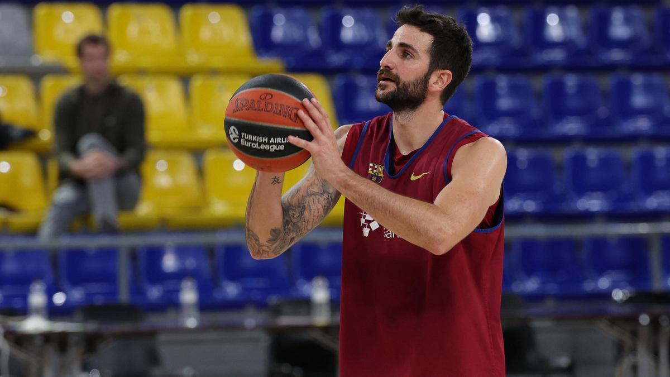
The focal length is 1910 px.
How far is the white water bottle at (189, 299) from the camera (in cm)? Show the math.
Opposite edges: (188, 277), (190, 328)
Physical size ~ 35.2 cm
Size in the image = sqrt((190 - 188)**2 + (328 - 277)**2) = 51 px
Distance from the camera = focal length * physical size / size in the image = 1910 * 35.2 / 51 = 1318.3 cm
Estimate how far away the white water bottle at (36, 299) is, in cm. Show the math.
Opposite edges: (37, 280), (37, 319)
Physical size ~ 26.6 cm
Size in the image = 319 - 280 = 39 px
Distance from the camera = focal length * physical size / size in the image = 1910 * 26.6 / 39 = 1302.7 cm
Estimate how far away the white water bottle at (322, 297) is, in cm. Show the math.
Opposite edges: (319, 276), (321, 325)
Physical size ~ 32.5 cm
Size in the image = sqrt((321 - 319)**2 + (325 - 276)**2) = 49 px
Distance from the camera = focal length * physical size / size in the image = 1910 * 32.5 / 49 = 1266.8 cm
